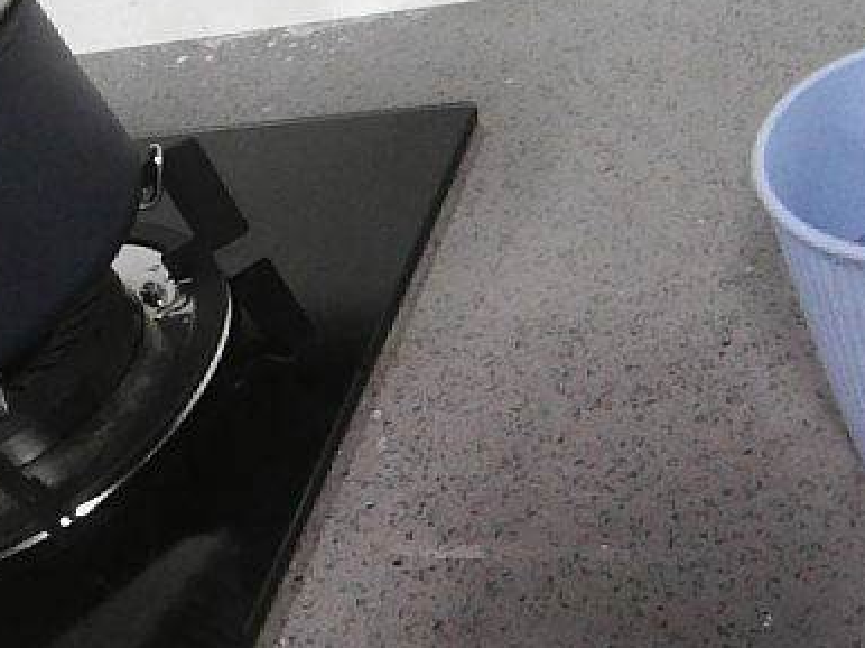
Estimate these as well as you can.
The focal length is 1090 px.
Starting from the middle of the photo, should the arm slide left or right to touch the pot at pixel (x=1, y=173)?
Left
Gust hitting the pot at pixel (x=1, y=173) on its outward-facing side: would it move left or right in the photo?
Right
